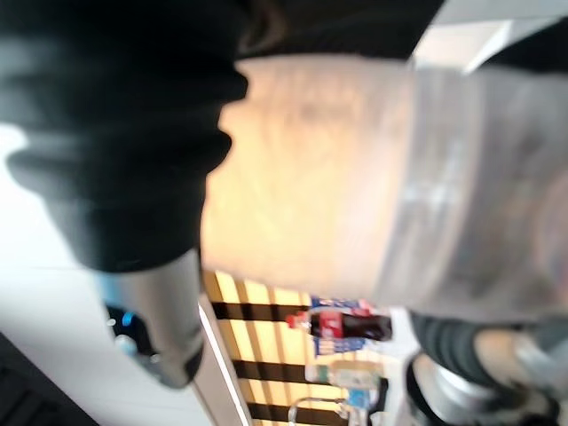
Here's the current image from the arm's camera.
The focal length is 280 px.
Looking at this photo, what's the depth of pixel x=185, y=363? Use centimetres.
approx. 9.4 cm
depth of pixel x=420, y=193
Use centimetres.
approx. 10.7 cm
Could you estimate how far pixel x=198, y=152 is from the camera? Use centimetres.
approx. 5.9 cm
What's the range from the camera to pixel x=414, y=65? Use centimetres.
approx. 11.0 cm
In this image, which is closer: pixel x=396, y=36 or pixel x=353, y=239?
pixel x=396, y=36
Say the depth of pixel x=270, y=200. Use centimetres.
approx. 11.6 cm
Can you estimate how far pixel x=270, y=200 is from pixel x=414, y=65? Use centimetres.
approx. 7.8 cm
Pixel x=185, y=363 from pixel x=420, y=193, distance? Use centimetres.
approx. 10.4 cm
